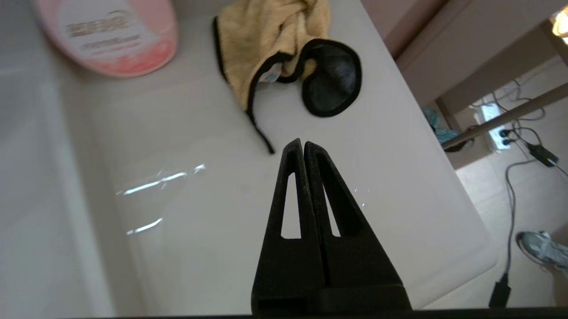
Prompt: Is distance camera to the towel located at x=270, y=40 smaller than 10 centimetres?
Response: no

Prompt: Is distance camera to pixel x=147, y=166 smaller than 10 centimetres?
Response: no

Prompt: Is distance camera to pixel x=428, y=201 smaller than 66 centimetres?
Response: yes

Prompt: Is distance camera to pixel x=17, y=192 smaller than 19 centimetres?
Response: no

Prompt: Is distance camera to pixel x=198, y=303 smaller than 18 centimetres?
Response: no

Prompt: Is distance camera to pixel x=149, y=119 smaller than 10 centimetres?
Response: no

Prompt: Depth estimate for pixel x=387, y=115, please.
Response: approx. 34.1 centimetres

Prompt: I need the actual distance from pixel x=198, y=303 to the towel located at x=270, y=40, not the on-screen one.
Response: approx. 27.2 centimetres

